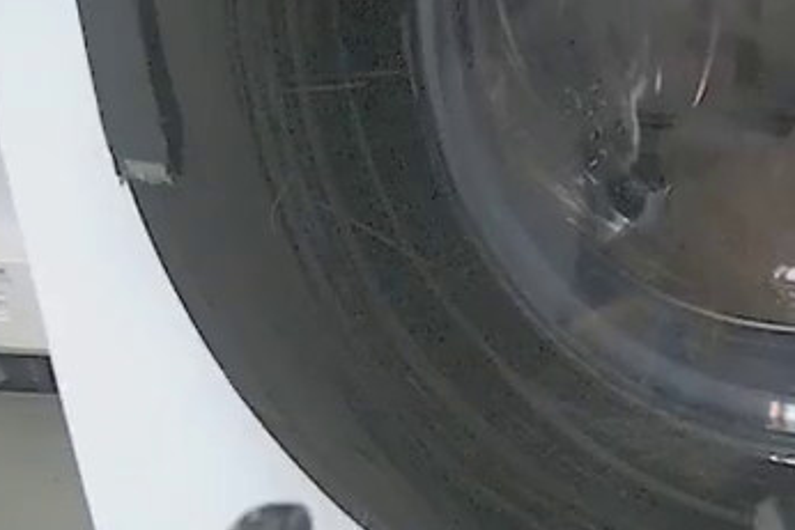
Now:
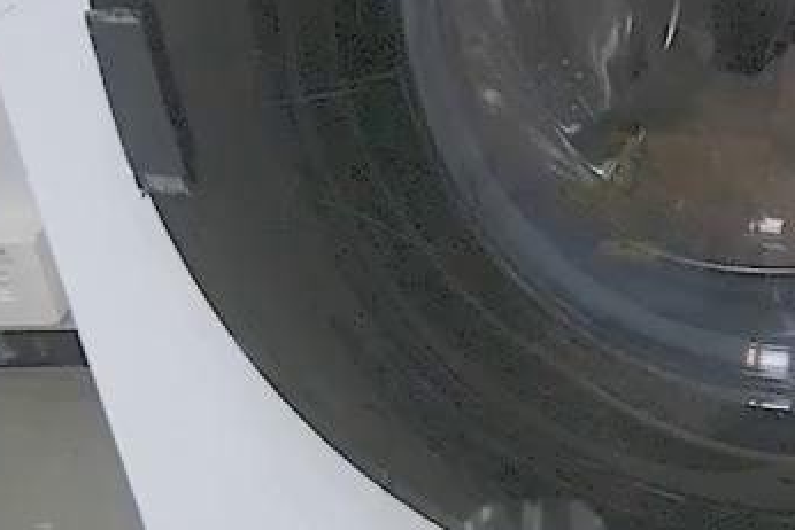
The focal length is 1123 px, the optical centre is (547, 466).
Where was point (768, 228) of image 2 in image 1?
out of view
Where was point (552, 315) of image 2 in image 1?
[556, 352]
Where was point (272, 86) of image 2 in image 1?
[269, 75]
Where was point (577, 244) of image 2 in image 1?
[589, 279]
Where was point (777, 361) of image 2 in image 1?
out of view
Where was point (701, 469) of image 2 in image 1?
out of view
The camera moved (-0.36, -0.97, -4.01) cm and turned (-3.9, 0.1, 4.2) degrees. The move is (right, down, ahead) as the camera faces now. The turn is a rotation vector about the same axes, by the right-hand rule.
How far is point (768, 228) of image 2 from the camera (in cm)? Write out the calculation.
Same point in image 1: out of view, so can't triangulate
Depth: about 46.4 cm
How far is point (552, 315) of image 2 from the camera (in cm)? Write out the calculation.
Same point in image 1: (556, 352)
Lens distortion: small
Corrected for the turn = (556, 352) rotated by (3.9, -0.1, -4.2) degrees = (543, 274)
Disparity in y = 274 - 315 = -41 px
Pixels from centre = 274 - 466 = -192 px
Depth = (focal length * move down - pixels from centre * move ahead) / disparity = (1123 * (-0.97) - (-192) * (-4.01)) / (-41) = (-1089.31 - 769.92) / (-41) = -1859.23 / (-41) = 45.3 cm
